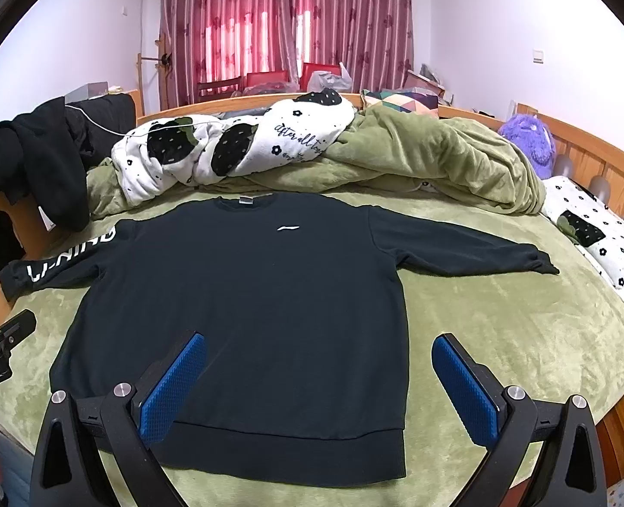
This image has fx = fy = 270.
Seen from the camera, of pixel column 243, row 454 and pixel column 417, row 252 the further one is pixel column 417, row 252.
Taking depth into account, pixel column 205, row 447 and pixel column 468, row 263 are 52cm apart.
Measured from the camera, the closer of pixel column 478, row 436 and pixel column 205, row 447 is pixel column 478, row 436.
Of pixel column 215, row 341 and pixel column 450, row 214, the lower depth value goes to pixel column 215, row 341.
